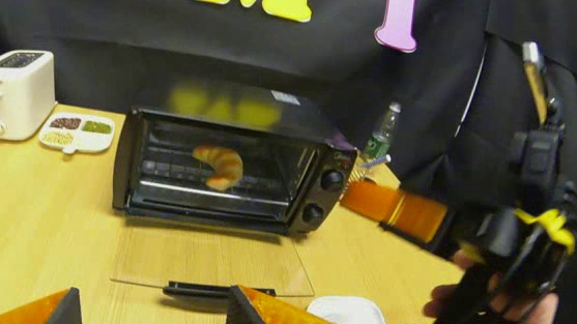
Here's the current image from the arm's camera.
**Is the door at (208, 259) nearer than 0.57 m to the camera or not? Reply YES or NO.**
YES.

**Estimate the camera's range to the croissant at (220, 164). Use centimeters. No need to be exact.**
The croissant at (220, 164) sits about 46 cm away.

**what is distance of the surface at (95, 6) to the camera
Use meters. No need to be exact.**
Around 0.59 m.

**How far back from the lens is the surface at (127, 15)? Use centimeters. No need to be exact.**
Looks like 64 cm.

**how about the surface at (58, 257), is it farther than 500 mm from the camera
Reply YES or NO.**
NO.

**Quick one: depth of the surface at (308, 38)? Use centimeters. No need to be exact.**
That's 81 cm.

